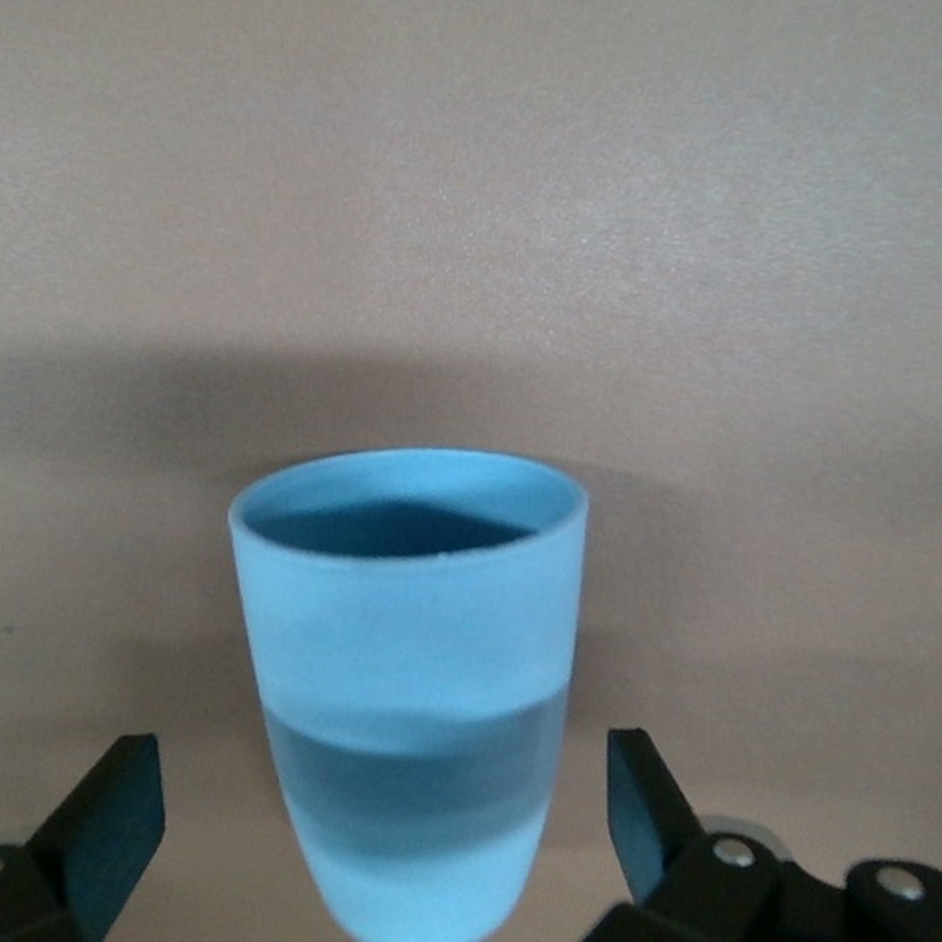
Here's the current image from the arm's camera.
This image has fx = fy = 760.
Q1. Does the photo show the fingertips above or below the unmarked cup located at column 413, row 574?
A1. below

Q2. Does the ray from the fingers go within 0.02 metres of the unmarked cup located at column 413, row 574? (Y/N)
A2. N

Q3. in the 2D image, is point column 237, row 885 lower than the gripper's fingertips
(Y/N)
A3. Y

